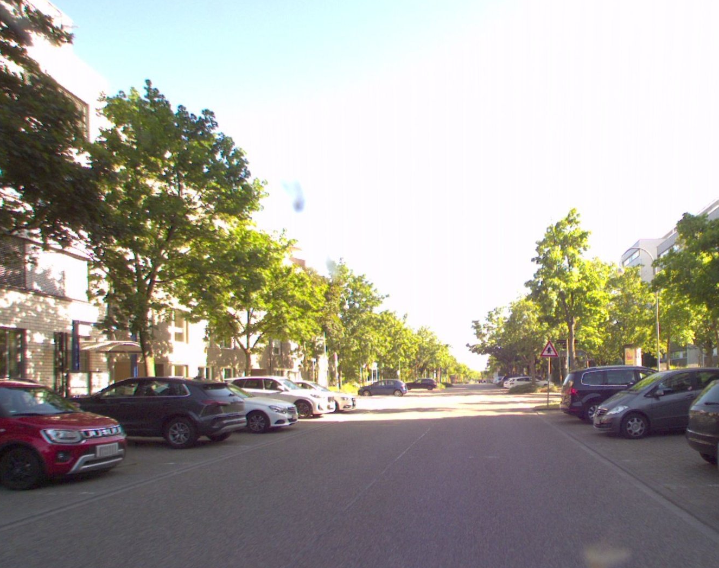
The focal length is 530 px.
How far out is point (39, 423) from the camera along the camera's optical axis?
8.71 m

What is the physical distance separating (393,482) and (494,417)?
12420mm

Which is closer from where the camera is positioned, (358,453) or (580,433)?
(358,453)

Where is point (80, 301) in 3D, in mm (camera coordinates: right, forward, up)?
(-12011, 26943, -1036)

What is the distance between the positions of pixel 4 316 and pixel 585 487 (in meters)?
22.9

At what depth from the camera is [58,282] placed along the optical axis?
25.9 metres

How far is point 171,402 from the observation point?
1280cm

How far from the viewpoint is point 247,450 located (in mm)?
12166

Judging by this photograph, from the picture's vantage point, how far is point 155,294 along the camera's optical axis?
2242 centimetres

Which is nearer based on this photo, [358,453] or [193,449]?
[358,453]

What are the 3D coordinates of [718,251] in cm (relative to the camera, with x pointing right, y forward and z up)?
(1223, 1630, 127)

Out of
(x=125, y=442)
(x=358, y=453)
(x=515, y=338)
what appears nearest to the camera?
(x=125, y=442)

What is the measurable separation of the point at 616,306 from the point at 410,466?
4571cm

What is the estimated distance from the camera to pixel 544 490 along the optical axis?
250 inches

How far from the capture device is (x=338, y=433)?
15002 millimetres

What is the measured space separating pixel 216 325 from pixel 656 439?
25088mm

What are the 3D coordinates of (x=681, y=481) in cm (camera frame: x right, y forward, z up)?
(447, 629, -265)

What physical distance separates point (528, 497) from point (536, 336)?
130ft

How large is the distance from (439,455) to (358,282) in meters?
36.9

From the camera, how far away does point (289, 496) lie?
696 centimetres

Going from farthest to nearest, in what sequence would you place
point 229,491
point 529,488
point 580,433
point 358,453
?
point 580,433 > point 358,453 > point 229,491 > point 529,488

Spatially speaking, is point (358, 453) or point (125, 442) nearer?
point (125, 442)

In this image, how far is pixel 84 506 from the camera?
726 centimetres
